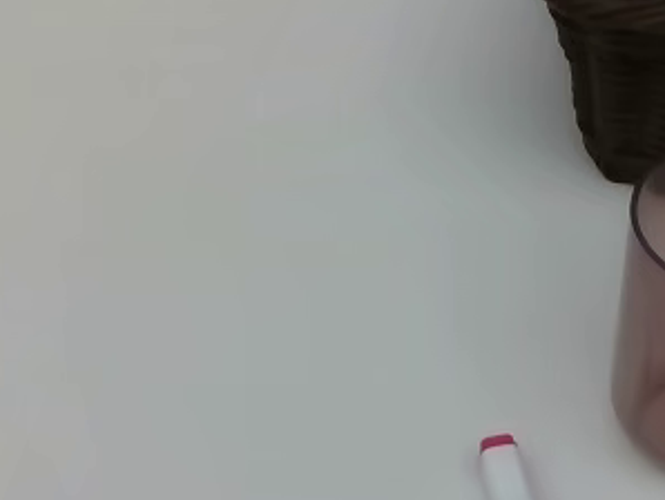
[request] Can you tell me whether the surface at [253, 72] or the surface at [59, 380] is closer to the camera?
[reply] surface at [59, 380]
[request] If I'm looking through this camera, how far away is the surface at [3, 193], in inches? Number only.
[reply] 19.9
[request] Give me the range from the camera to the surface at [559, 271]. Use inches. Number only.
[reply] 18.2
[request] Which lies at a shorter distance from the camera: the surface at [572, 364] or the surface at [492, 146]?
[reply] surface at [572, 364]
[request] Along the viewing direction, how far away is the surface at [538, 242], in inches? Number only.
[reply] 18.6
